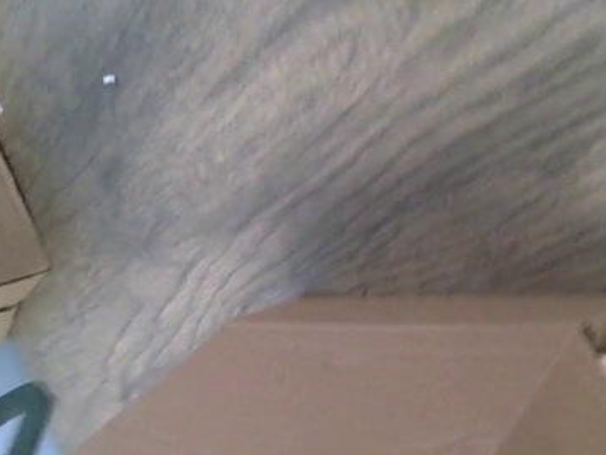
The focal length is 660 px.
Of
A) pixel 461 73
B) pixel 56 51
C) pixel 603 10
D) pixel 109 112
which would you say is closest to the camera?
pixel 603 10

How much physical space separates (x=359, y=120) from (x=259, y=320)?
0.10 metres

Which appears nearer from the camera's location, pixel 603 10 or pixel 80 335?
pixel 603 10

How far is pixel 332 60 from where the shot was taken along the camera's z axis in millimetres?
287

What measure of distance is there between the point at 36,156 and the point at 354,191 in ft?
1.08

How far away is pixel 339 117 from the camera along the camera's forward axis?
0.29m

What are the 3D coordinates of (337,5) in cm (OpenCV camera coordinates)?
(1.5, -9.0, 27.9)

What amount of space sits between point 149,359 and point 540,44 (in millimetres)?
357

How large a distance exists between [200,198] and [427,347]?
0.21m

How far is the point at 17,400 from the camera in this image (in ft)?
1.07

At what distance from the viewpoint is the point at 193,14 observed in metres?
0.35

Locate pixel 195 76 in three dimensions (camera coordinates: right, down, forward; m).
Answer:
(-0.056, -0.079, 0.359)

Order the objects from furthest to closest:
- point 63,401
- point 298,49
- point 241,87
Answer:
point 63,401, point 241,87, point 298,49

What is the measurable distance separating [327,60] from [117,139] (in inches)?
7.64

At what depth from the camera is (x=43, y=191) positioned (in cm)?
53.7

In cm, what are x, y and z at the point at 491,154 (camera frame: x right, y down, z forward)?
(6.9, -2.7, 24.2)

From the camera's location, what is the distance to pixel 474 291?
0.26 meters

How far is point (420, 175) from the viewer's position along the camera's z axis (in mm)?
268

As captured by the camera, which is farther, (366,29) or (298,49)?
(298,49)

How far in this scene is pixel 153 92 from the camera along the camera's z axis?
39.1cm

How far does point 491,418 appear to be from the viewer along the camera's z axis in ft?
0.54

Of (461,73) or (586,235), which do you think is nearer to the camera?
(586,235)

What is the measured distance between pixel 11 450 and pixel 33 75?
287 millimetres
